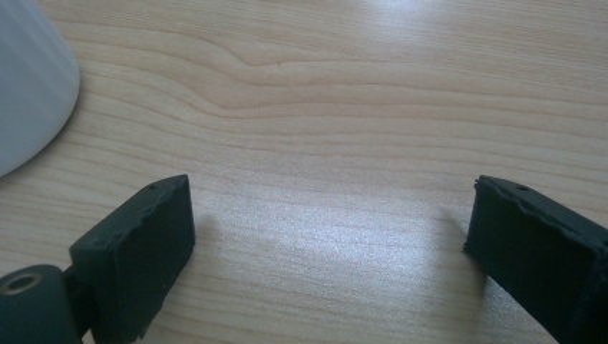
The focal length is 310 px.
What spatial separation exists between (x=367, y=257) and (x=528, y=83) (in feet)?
0.341

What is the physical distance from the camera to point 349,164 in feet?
0.369

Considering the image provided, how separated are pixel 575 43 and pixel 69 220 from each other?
218 mm

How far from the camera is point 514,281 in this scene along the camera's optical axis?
0.072 m

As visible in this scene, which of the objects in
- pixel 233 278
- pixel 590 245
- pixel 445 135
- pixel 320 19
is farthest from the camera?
pixel 320 19

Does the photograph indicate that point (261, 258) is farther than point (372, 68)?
No

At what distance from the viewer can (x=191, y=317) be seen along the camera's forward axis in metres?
0.089

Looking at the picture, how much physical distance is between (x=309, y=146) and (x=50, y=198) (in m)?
0.091

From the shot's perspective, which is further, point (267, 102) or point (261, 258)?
point (267, 102)

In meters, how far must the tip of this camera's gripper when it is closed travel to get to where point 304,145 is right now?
0.019

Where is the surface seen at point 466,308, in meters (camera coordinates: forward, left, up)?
(0.090, -0.048, -0.040)

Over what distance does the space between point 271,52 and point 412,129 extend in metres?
0.070

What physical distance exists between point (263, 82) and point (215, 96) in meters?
0.020

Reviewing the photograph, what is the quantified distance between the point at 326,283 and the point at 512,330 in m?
0.054

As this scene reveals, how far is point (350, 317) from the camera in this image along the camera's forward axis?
0.089 metres

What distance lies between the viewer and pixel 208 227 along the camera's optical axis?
0.102 m

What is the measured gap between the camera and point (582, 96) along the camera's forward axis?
0.127m

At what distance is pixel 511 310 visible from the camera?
9.0 centimetres

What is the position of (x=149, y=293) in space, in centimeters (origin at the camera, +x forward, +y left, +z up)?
(6.6, 3.3, -2.6)

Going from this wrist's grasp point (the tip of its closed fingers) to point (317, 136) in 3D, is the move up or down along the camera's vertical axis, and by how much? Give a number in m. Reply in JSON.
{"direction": "up", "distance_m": 0.020}

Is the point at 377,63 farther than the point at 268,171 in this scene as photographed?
Yes

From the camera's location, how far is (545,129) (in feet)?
0.392

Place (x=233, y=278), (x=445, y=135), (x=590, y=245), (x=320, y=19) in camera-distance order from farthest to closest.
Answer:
(x=320, y=19), (x=445, y=135), (x=233, y=278), (x=590, y=245)

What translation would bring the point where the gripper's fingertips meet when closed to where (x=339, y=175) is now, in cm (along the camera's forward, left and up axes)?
(-0.2, -0.4, 0.5)

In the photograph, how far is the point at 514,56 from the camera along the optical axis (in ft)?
0.452

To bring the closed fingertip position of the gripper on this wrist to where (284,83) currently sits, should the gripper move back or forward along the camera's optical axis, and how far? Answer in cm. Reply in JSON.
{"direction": "forward", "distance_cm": 1.8}

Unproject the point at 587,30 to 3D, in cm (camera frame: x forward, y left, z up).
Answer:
(14.5, -13.2, 6.6)
